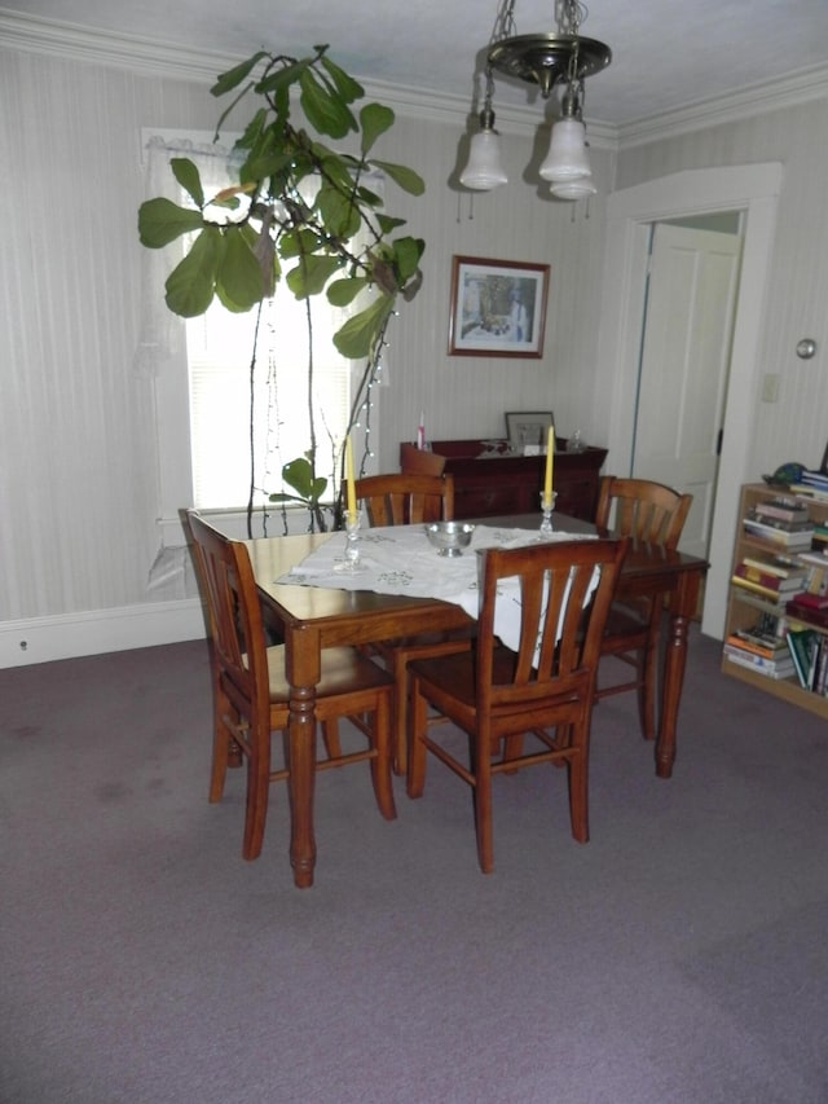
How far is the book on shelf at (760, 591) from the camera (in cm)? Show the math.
Endpoints: (730, 579), (796, 593)
True size: about 28.7 cm
Apparent size = sqrt((796 - 730)^2 + (593 - 579)^2) = 67 px
Focal length: about 830 px
Depth = focal length * true size / apparent size = 830 * 28.7 / 67 = 355.5 cm
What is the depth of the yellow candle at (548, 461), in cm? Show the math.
Endpoints: (550, 424), (547, 499)
True size: about 24.0 cm
Apparent size = sqrt((550 - 547)^2 + (499 - 424)^2) = 75 px
Depth = focal length * true size / apparent size = 830 * 24.0 / 75 = 265.6 cm
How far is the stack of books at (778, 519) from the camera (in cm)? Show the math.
Endpoints: (742, 523), (812, 523)
True size: about 29.2 cm
Apparent size = 812 - 742 = 70 px
Depth = focal length * true size / apparent size = 830 * 29.2 / 70 = 346.2 cm
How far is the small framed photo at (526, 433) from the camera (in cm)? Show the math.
Endpoints: (505, 425), (555, 425)
True size: about 27.1 cm
Apparent size = 555 - 505 = 50 px
Depth = focal length * true size / apparent size = 830 * 27.1 / 50 = 449.9 cm
